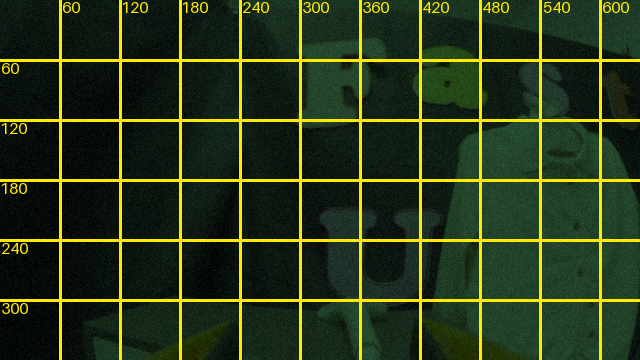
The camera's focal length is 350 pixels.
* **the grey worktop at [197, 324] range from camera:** 44.2 cm
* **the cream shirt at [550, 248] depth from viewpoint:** 49.4 cm
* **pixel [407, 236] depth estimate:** 86.9 cm
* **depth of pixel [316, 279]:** 87.8 cm
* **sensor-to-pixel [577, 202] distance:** 51.9 cm
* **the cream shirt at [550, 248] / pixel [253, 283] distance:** 66.7 cm
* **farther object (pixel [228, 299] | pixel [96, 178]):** Pixel [228, 299]
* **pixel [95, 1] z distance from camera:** 43.5 cm
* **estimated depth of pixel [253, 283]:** 82.0 cm
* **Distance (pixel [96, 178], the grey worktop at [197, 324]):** 34.0 cm
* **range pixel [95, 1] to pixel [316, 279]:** 87.6 cm
